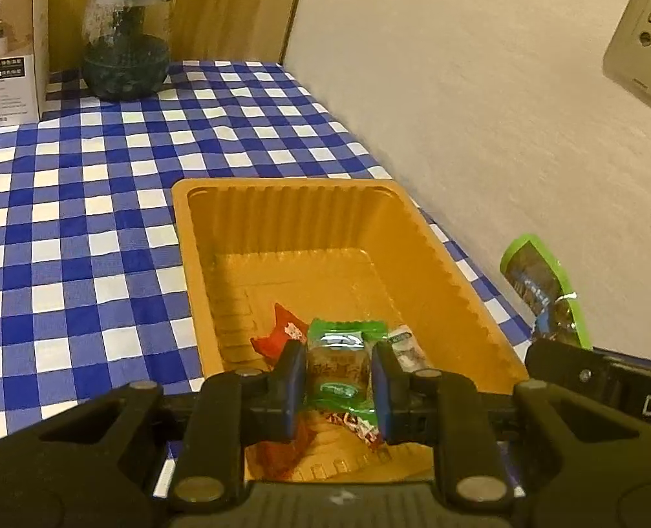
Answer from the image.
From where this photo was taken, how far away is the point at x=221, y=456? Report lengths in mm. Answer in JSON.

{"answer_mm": 71}

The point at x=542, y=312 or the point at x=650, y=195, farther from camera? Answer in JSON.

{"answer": "point at x=650, y=195"}

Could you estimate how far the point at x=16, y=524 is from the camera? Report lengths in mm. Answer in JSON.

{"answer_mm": 47}

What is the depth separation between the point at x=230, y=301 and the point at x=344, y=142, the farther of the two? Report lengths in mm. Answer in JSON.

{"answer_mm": 232}

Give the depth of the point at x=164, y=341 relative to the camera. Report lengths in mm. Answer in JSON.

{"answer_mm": 346}

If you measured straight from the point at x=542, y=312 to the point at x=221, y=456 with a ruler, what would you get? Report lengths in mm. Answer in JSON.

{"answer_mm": 183}

